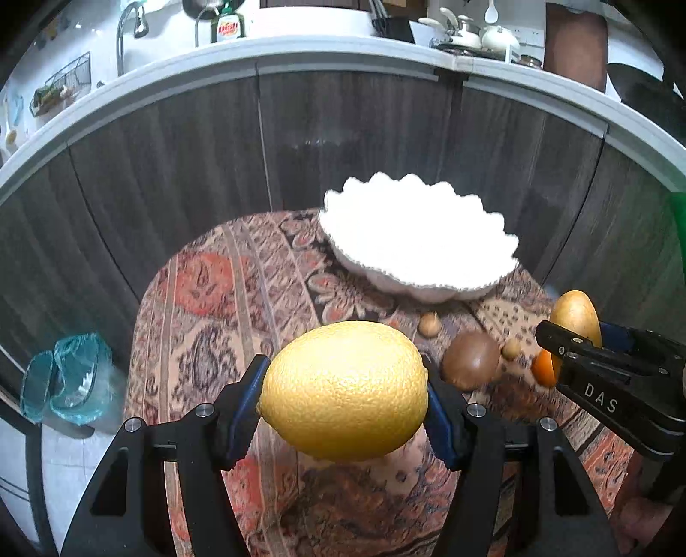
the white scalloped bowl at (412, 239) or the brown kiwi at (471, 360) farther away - the white scalloped bowl
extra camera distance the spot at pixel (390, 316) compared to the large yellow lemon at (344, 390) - 23.0 centimeters
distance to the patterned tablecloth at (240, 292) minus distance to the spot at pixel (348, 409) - 25.2 centimeters
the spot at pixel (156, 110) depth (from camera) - 29.3 centimeters
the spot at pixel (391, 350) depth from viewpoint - 8.5 centimeters
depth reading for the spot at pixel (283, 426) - 7.8 centimeters
